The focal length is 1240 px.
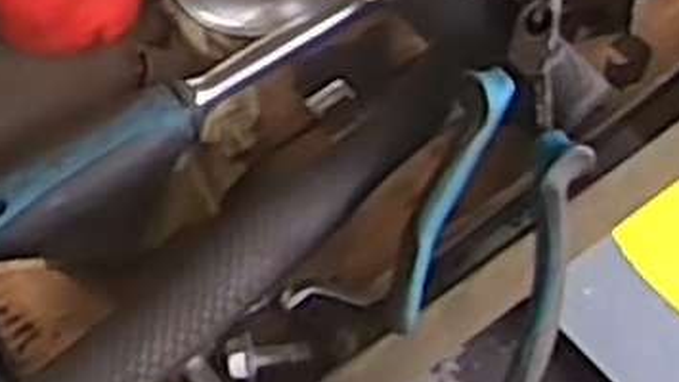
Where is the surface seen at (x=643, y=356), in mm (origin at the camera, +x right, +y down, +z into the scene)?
(312, 169, 1285)

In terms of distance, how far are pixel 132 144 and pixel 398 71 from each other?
0.122 meters

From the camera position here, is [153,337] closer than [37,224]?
Yes

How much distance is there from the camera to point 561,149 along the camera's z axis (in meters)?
0.434

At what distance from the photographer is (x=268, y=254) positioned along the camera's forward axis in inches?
16.68

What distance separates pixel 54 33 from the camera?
0.502 m

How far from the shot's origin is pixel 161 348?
15.99 inches

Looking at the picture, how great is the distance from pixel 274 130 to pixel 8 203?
0.369 feet

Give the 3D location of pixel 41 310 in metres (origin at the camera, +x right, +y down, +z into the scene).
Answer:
(-0.106, 0.042, 0.440)

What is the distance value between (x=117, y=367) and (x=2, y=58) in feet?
0.556

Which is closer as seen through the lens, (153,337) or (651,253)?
(153,337)

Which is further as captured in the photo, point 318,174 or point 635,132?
point 635,132

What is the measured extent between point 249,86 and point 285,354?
0.409 ft

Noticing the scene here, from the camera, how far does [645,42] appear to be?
0.528 meters

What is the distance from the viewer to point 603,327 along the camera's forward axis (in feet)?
4.333

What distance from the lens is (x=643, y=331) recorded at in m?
1.330

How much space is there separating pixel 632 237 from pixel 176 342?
108.7 centimetres

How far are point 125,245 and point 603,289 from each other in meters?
0.980

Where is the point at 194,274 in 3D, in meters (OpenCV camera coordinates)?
(-0.049, 0.028, 0.417)

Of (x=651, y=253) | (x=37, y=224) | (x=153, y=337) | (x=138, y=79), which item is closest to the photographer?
(x=153, y=337)

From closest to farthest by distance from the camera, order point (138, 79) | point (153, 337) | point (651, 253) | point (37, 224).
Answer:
point (153, 337) → point (37, 224) → point (138, 79) → point (651, 253)

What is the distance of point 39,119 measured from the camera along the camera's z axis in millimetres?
498

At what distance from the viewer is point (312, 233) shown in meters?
0.430
